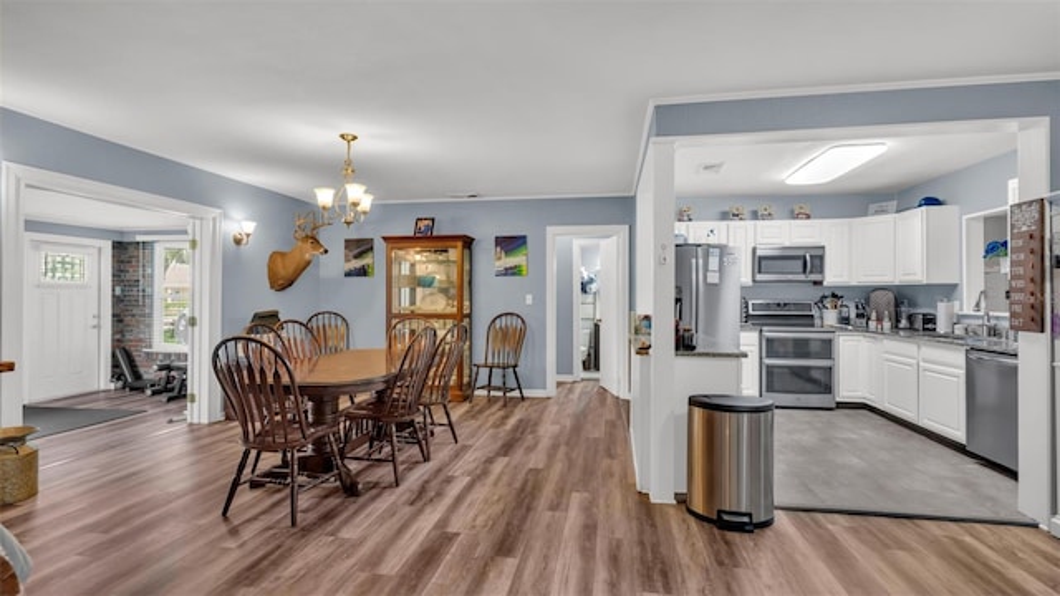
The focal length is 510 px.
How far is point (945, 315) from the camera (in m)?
4.727
